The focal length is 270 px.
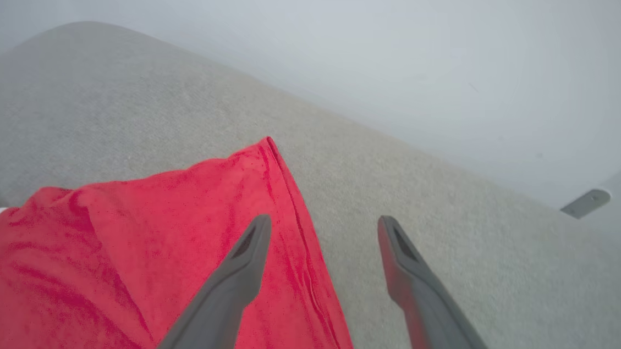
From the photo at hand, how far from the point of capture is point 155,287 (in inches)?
8.87

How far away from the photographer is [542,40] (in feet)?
0.997

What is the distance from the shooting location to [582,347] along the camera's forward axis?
22.3 centimetres

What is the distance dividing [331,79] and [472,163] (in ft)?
0.960

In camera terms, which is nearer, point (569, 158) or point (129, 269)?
point (129, 269)

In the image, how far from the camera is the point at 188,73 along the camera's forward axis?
1.288 ft

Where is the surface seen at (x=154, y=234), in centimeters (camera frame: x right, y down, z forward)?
(-14.2, 5.5, 25.0)

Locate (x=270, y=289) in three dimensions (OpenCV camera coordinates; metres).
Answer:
(-0.034, 0.098, 0.232)

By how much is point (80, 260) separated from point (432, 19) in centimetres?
46.7

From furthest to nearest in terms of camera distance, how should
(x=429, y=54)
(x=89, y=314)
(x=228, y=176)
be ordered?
(x=429, y=54)
(x=228, y=176)
(x=89, y=314)

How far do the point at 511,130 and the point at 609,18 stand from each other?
0.566ft

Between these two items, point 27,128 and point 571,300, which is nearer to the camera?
point 571,300

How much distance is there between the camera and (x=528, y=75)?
33.7cm

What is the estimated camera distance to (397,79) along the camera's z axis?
0.432 meters

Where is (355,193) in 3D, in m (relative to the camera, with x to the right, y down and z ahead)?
(0.048, 0.020, 0.290)

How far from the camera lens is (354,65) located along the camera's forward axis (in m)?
0.452

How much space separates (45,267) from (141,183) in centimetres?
10.1

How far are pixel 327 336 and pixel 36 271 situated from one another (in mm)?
248

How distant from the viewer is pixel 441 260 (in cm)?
25.5

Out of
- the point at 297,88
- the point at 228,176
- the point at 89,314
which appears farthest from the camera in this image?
the point at 297,88

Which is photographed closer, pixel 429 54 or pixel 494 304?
pixel 494 304

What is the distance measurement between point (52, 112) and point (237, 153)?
245 millimetres

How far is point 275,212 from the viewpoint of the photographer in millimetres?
268
